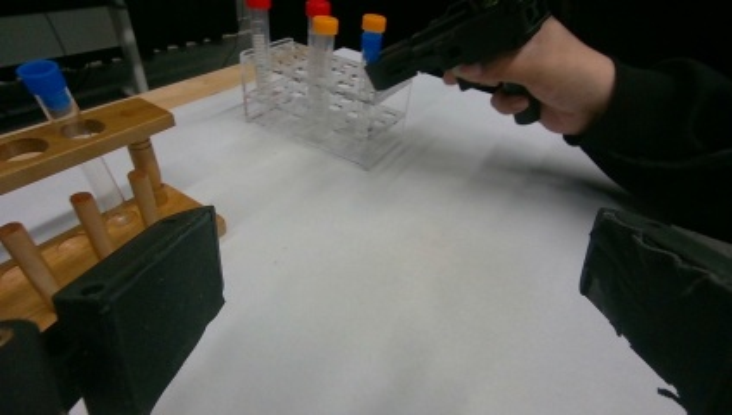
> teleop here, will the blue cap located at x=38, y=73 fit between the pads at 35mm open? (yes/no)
yes
